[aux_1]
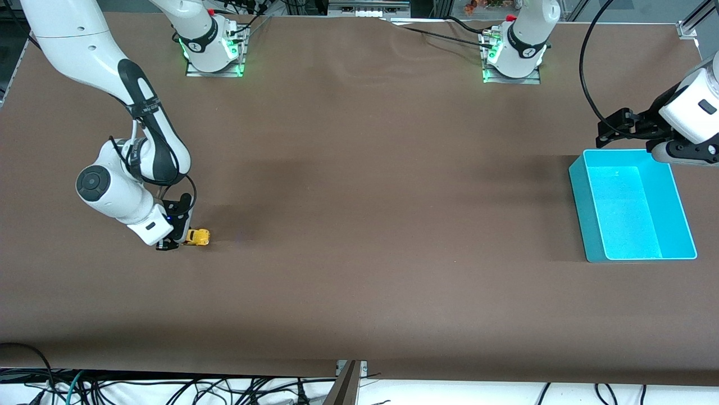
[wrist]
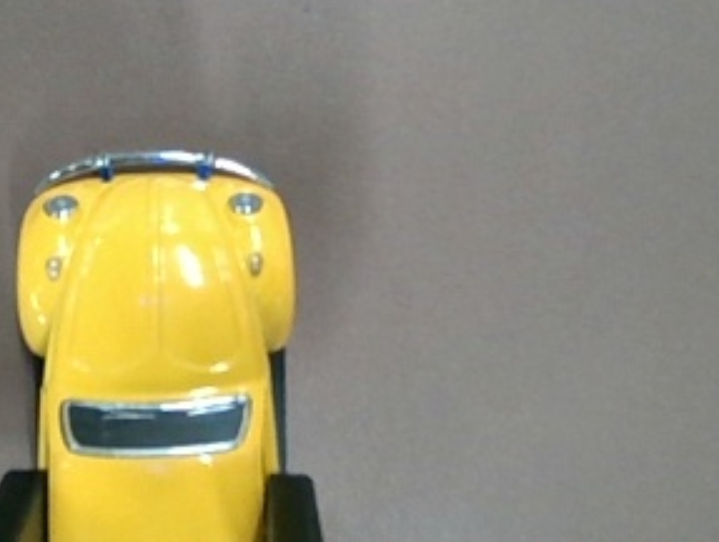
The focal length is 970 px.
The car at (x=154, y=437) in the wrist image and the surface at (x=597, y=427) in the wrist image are 94 millimetres apart.
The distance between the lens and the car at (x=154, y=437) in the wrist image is 148 millimetres.
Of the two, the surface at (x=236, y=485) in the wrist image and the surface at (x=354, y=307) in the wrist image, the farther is the surface at (x=354, y=307) in the wrist image.
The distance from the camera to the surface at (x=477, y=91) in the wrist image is 184 millimetres.
